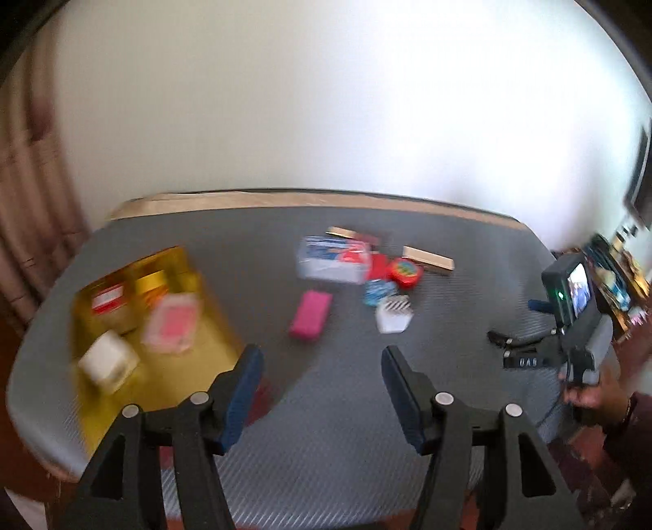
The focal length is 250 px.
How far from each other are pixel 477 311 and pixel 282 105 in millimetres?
518

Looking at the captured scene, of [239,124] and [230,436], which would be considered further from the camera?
[239,124]

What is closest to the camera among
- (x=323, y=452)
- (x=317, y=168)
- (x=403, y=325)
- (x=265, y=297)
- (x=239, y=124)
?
(x=323, y=452)

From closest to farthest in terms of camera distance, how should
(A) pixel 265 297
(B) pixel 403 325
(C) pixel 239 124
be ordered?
(B) pixel 403 325
(A) pixel 265 297
(C) pixel 239 124

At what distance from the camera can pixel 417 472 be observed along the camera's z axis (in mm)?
166

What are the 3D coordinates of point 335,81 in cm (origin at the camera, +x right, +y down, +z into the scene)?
(2.9, -39.8, 38.3)

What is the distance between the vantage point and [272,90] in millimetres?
389

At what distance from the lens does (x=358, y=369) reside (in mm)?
245

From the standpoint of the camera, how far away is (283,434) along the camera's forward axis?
18.9 cm

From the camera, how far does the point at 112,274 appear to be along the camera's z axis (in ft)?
0.779

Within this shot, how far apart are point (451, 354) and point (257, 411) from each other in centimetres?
22.6

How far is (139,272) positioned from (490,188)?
807 mm

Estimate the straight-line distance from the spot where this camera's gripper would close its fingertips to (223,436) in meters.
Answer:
0.077

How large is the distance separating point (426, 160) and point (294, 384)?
552 mm

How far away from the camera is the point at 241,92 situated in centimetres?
38.2

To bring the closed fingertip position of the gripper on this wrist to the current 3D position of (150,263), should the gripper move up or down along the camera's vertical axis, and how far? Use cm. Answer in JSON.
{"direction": "up", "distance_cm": 5.6}

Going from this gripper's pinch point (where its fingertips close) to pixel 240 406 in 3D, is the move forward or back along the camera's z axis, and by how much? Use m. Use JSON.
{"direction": "back", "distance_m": 0.053}

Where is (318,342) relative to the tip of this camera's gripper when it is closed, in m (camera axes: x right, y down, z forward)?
(-0.004, 0.032, 0.135)

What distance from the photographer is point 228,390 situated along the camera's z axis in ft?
0.254

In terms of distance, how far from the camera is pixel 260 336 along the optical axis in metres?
0.264

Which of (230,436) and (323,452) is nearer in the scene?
(230,436)

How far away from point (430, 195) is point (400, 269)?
352mm

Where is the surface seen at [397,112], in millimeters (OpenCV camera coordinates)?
(163, -360, 430)

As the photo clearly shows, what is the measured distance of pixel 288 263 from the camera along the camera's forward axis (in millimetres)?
354

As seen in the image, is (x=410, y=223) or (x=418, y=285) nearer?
(x=418, y=285)

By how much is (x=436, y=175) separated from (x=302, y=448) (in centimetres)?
61.6

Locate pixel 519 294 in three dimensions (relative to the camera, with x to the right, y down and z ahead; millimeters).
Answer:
(365, 26, 354)
